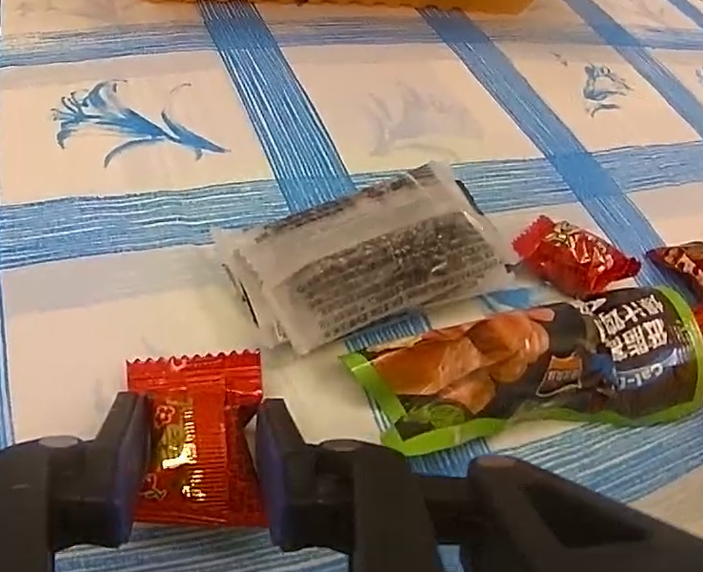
Need to know the nearer one: the spot at pixel (596, 77) or the spot at pixel (278, 326).
Answer:
The spot at pixel (278, 326) is nearer.
depth of the spot at pixel (311, 124)
Round it.
Answer:
Around 0.27 m.
I'd like to know the distance between the spot at pixel (311, 124) and the spot at pixel (613, 230). Round it.
Answer:
Just about 0.12 m.
Which is closest to the camera between the spot at pixel (701, 302) and the spot at pixel (401, 392)?
Answer:
The spot at pixel (401, 392) is closest.
